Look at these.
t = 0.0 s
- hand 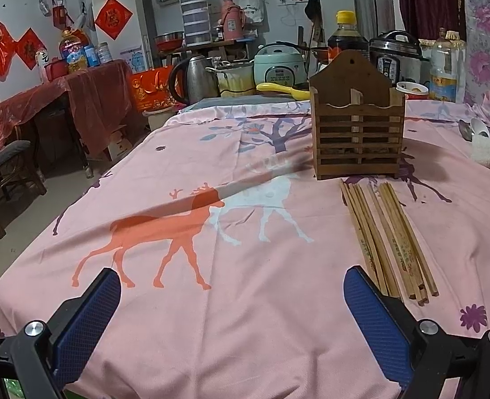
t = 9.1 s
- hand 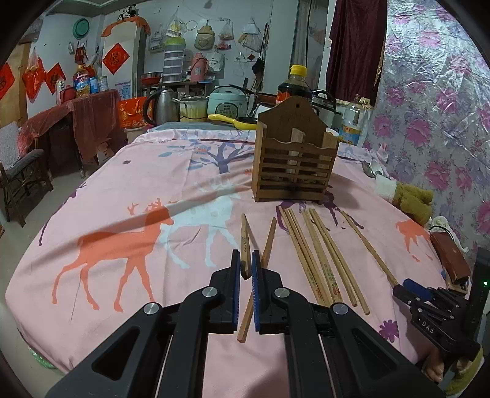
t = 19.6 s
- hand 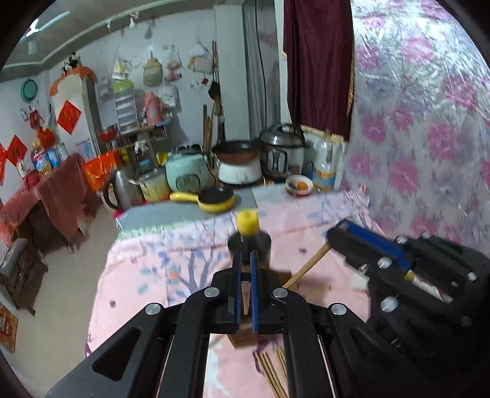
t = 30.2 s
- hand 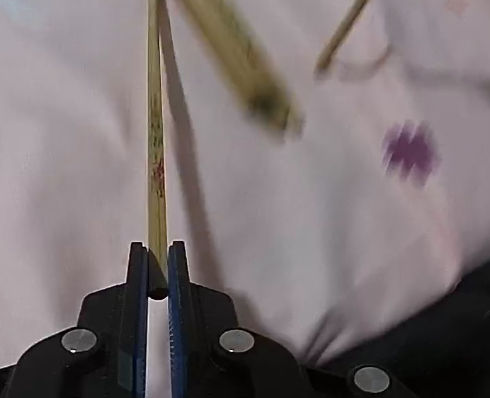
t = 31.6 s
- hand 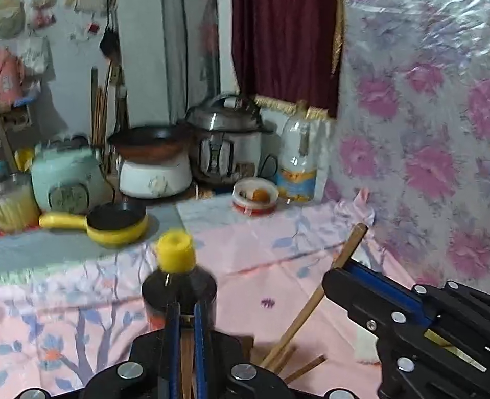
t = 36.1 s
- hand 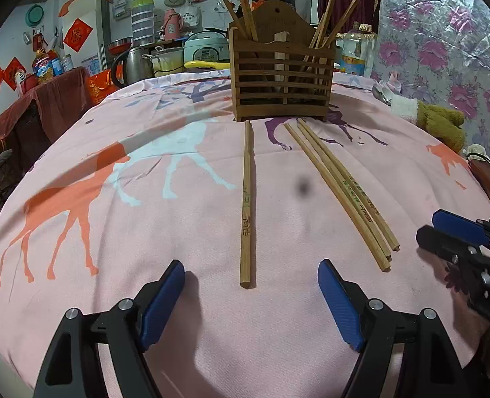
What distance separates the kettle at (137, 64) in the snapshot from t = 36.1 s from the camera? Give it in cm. 73.0 cm.
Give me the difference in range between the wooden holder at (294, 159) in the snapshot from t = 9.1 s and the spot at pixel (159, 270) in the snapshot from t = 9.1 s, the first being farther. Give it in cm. 10.3 cm.
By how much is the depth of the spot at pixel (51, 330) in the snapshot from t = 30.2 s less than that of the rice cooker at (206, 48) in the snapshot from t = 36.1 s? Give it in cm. 57.3 cm.
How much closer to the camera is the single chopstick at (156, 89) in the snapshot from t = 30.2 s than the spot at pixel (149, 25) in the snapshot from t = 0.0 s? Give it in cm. 195.9 cm.
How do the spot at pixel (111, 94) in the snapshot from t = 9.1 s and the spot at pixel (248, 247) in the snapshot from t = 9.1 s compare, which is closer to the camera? The spot at pixel (248, 247) in the snapshot from t = 9.1 s.
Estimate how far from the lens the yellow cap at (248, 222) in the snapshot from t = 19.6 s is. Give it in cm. 28.3 cm.
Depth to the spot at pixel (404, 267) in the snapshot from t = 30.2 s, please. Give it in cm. 20.2 cm.
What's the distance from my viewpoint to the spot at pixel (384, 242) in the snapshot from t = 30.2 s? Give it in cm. 20.3 cm.
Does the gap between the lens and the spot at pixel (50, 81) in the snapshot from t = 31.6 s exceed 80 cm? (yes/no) Yes.
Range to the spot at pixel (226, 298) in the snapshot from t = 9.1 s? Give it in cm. 7.7 cm.
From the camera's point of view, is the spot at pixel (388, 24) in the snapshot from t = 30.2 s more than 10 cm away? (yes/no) Yes.
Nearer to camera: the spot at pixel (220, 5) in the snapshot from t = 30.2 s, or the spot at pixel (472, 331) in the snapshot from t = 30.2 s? The spot at pixel (472, 331) in the snapshot from t = 30.2 s.
